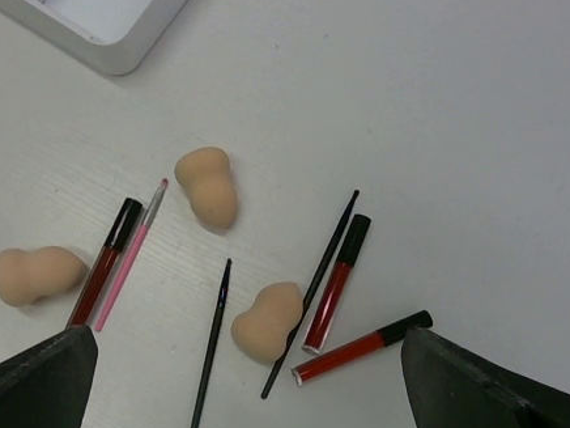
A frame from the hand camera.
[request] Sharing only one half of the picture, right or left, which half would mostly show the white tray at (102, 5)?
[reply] left
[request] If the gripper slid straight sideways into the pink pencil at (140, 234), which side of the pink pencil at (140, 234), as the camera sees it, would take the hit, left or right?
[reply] right
